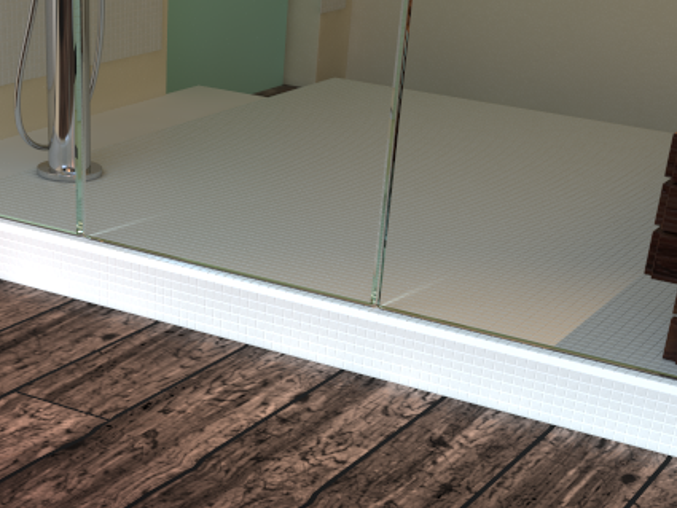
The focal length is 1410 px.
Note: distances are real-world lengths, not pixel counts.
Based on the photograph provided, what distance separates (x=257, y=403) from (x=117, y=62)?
2.41 ft

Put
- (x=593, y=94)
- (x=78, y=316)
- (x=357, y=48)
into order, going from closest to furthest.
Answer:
1. (x=593, y=94)
2. (x=357, y=48)
3. (x=78, y=316)

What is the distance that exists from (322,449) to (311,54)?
0.71 meters

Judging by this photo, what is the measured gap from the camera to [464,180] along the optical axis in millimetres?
2486

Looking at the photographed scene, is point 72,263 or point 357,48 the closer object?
point 357,48

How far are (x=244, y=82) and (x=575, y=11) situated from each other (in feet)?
2.10

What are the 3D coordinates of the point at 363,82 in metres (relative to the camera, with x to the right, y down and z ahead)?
(0.04, -0.30, 2.53)

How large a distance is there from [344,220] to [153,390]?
0.47 m

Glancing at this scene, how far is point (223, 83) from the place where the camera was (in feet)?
8.74

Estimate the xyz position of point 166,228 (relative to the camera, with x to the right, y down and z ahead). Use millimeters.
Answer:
(-342, -50, 2823)

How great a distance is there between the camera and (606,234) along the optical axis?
239 cm

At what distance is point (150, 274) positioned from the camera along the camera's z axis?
9.32 ft

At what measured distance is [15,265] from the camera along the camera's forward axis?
301 centimetres

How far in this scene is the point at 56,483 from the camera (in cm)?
217

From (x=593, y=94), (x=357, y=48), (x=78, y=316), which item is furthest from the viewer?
(x=78, y=316)

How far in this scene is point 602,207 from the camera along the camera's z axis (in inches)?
93.7

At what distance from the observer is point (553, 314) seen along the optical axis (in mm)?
2478

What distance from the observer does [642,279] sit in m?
2.38

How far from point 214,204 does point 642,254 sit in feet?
2.75

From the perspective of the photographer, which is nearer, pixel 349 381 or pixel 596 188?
pixel 596 188

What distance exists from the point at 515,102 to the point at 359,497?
71 cm

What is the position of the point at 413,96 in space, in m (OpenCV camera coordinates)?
(0.13, -0.27, 2.49)

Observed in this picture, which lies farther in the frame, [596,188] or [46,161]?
[46,161]
